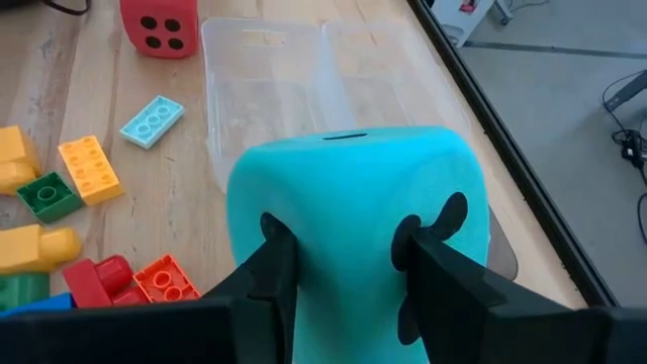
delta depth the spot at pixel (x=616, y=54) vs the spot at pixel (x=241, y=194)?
The spot at pixel (x=616, y=54) is 266.7 centimetres farther back.
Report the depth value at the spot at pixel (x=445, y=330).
I'd say 7.3 centimetres.
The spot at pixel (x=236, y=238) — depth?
About 12.5 centimetres from the camera.
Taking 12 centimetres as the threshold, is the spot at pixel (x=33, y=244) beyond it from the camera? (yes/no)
yes
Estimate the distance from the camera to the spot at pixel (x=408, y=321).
9.4 centimetres, roughly.
